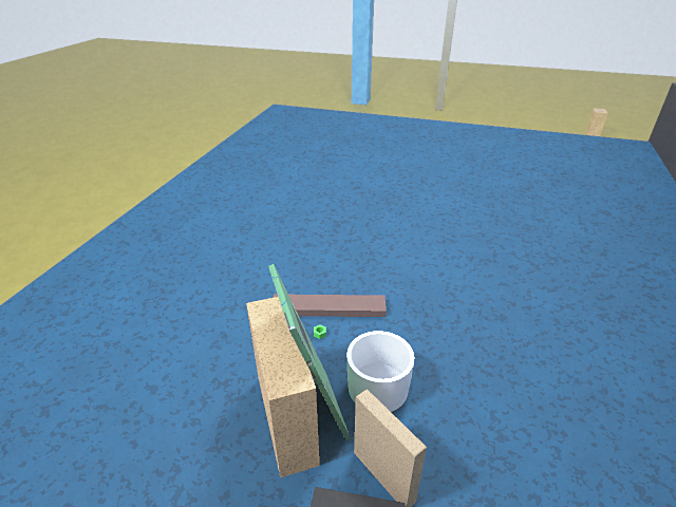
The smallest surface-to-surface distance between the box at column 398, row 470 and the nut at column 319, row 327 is 0.162 meters.
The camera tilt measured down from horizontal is 36 degrees.
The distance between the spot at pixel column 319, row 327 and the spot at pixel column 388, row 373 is 0.115 meters.
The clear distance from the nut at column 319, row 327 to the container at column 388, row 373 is 0.069 meters.
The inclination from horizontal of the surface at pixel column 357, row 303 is 0 degrees.
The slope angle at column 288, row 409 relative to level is 90 degrees.
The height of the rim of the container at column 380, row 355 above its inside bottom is 0.050 meters.
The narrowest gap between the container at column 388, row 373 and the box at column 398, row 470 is 0.040 meters.
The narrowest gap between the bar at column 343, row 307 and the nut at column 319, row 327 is 0.025 meters.
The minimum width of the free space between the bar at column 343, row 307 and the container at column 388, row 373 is 0.085 meters.
